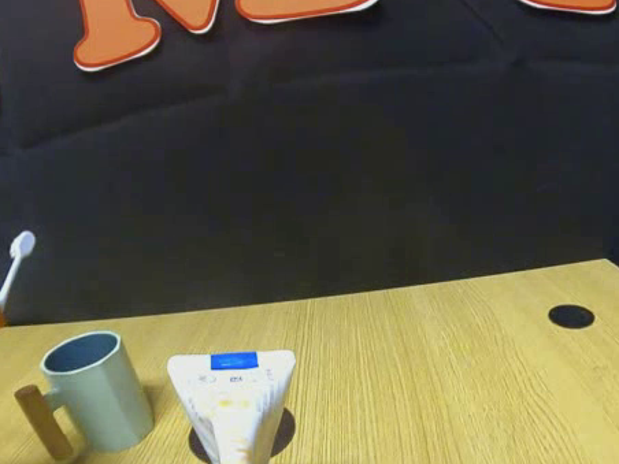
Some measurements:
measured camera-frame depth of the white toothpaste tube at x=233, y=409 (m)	0.134
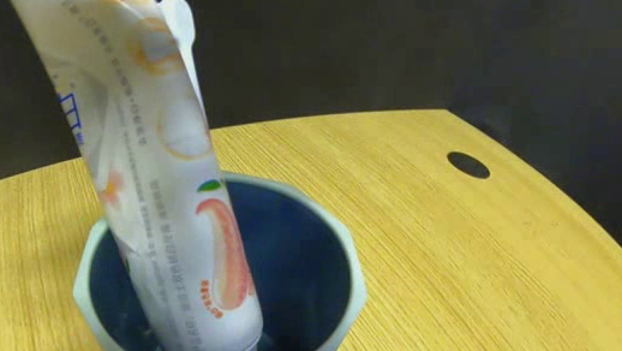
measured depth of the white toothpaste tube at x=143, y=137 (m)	0.088
